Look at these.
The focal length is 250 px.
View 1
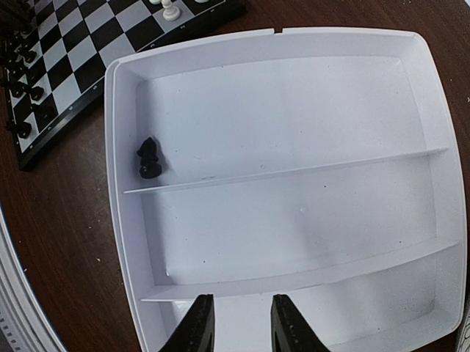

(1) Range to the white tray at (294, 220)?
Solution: 0.186 m
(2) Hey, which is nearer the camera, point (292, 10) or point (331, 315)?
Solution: Point (331, 315)
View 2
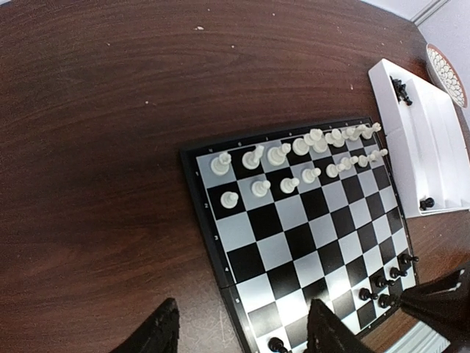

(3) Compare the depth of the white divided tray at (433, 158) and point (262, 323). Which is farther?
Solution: The white divided tray at (433, 158)
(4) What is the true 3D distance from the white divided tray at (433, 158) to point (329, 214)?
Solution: 0.266 m
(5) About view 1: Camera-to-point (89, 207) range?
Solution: 0.199 m
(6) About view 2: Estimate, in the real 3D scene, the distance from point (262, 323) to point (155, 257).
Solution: 0.124 m
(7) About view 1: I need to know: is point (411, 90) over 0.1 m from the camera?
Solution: Yes
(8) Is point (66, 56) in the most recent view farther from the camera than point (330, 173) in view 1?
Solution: Yes
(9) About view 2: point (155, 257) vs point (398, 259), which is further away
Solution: Point (398, 259)
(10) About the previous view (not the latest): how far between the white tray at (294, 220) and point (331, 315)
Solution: 0.091 m
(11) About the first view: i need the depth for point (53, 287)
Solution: 0.194 m
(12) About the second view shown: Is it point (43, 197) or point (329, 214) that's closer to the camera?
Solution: Point (43, 197)
